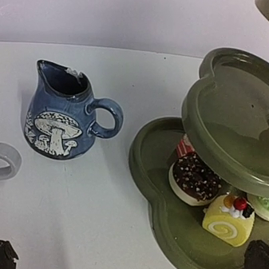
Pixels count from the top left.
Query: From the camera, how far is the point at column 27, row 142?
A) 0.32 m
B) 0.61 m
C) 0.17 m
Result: A)
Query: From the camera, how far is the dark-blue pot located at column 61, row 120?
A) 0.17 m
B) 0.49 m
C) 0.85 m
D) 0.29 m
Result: D)
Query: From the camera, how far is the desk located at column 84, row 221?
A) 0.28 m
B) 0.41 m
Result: A)
